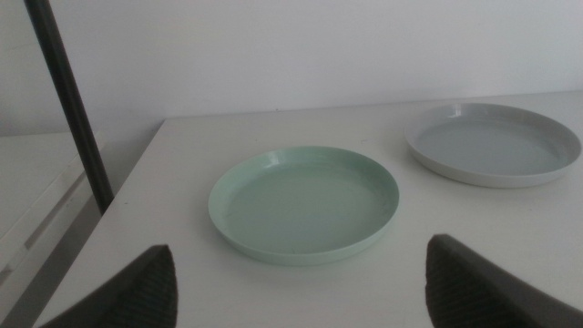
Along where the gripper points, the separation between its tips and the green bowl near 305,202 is 11.5 in.
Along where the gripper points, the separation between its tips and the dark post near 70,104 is 12.7 in.
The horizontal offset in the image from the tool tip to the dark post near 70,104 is 9.1 in to the left.
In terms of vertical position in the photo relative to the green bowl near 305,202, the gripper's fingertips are further down.
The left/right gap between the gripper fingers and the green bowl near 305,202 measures 0.5 in to the right.
